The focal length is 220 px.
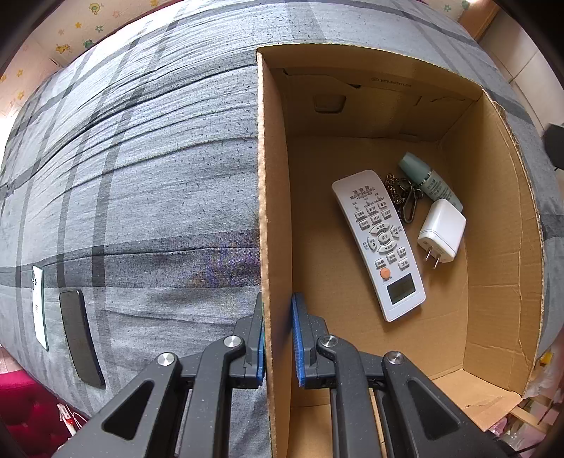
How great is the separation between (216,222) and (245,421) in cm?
21.1

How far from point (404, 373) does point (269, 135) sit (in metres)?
0.121

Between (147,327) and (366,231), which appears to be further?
(147,327)

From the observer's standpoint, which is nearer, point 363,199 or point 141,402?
point 141,402

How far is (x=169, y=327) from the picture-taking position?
0.193 m

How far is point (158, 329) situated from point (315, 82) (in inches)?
11.00

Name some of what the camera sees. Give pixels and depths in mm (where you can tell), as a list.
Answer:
- dark phone-like slab (81, 338)
- bed (140, 175): 225 mm
- white handset (39, 306)

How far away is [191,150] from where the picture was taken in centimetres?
22.3

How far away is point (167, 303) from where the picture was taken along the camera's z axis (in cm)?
19.7

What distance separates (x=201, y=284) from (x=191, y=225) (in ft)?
0.200

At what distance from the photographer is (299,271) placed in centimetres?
19.2

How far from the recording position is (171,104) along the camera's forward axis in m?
0.242

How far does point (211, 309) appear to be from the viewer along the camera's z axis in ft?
0.635

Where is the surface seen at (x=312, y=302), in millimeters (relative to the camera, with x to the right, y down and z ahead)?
(31, 54, 187)

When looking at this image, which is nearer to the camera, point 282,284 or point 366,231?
point 282,284

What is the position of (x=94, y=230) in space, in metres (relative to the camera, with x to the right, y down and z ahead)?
(-0.254, -0.017, 0.218)

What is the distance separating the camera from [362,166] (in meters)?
0.203

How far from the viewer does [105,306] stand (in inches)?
7.92
